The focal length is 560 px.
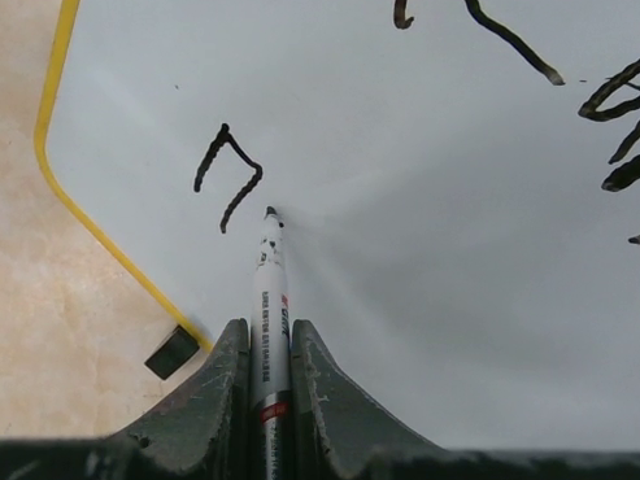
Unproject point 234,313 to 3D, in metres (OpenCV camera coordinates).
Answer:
(-0.036, 0.031, 0.233)

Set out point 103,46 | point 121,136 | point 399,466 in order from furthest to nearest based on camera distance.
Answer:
1. point 121,136
2. point 103,46
3. point 399,466

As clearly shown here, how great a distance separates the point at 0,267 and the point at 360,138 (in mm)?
211

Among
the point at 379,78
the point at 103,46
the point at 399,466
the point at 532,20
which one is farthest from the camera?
the point at 103,46

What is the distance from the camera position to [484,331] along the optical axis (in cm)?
17.4

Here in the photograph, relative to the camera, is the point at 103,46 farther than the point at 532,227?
Yes

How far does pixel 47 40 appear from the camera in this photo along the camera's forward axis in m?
0.276

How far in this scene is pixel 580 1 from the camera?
0.119 m

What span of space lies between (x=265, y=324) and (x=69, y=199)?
0.164 meters

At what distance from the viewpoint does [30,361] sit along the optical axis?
0.903ft

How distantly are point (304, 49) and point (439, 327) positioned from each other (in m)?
0.095

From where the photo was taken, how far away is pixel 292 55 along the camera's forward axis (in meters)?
0.157

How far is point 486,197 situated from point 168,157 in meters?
0.114

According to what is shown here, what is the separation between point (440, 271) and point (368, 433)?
102mm

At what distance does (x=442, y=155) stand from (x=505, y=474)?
126mm

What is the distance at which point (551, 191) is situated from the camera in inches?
5.60

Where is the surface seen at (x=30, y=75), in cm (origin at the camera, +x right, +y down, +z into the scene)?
(-14.6, -8.2, 27.5)

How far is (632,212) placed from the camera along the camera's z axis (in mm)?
135

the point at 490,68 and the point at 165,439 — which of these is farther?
the point at 490,68

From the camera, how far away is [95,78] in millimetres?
200

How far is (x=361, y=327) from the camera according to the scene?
20.0 cm

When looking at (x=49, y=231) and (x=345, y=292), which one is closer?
(x=345, y=292)

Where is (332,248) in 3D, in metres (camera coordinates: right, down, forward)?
(0.004, 0.003, 0.187)
